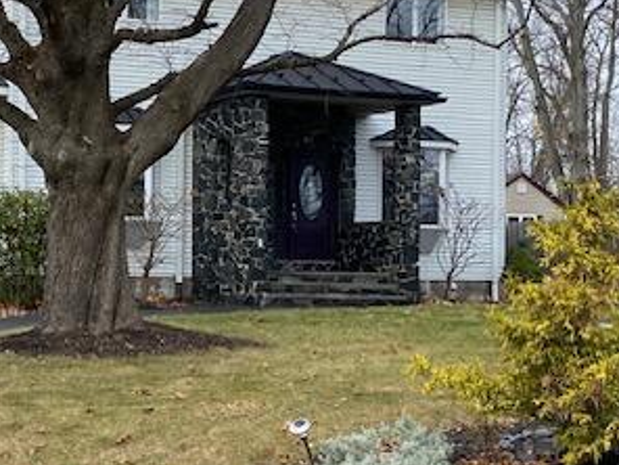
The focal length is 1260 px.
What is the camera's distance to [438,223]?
24.8m

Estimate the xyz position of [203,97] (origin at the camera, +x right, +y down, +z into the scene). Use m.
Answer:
(-1.07, -1.36, 12.70)

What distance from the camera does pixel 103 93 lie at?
40.0ft

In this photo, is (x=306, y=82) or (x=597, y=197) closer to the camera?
(x=597, y=197)

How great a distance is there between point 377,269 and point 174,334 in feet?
33.3

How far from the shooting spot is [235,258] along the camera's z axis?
2082 cm

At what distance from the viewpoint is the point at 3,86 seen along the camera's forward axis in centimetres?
2113

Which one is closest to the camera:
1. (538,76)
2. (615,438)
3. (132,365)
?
(615,438)

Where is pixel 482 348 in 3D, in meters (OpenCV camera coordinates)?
(1.67, 1.13, 12.39)

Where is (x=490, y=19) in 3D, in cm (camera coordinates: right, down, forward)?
(351, -414, 2520)

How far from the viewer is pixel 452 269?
24.1 metres

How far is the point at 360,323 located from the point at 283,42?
9.12 metres

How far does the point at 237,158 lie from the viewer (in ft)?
68.9

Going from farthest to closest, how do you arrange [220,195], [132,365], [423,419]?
[220,195]
[132,365]
[423,419]

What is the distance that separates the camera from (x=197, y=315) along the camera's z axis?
17.6m

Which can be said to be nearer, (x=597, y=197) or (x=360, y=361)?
(x=597, y=197)

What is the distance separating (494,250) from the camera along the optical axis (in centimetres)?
2535

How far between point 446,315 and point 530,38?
25328 millimetres

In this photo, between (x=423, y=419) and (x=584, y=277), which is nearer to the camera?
(x=584, y=277)

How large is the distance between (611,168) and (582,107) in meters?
21.2

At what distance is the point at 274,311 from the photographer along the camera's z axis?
18213 mm

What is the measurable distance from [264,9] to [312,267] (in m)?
10.1

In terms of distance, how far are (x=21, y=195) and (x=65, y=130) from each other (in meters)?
8.39
